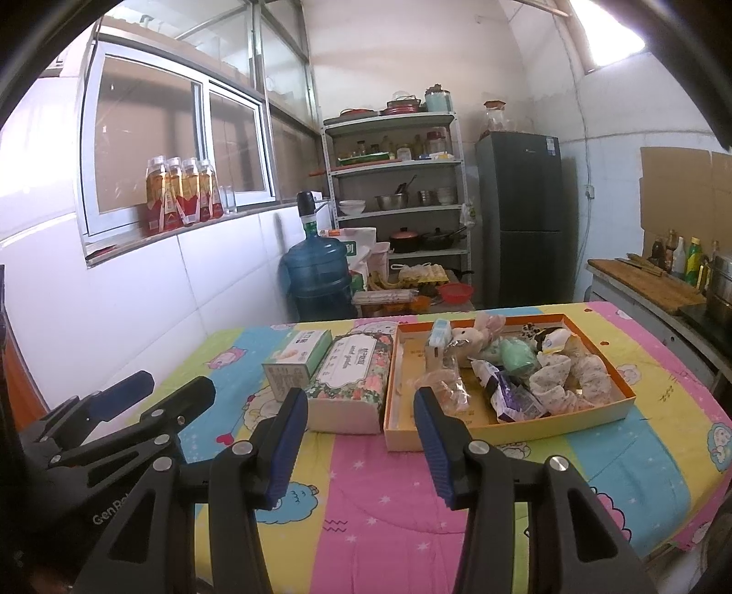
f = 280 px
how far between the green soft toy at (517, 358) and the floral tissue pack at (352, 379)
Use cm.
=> Just about 19.6 cm.
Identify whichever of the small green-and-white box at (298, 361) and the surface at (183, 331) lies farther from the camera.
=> I think the surface at (183, 331).
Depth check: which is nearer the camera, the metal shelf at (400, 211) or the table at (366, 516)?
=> The table, by the look of it.
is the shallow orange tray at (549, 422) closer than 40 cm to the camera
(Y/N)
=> Y
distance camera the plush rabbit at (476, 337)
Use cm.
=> Its depth is about 31.8 cm.
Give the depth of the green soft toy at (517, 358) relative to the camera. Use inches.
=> It's 11.7 in away.
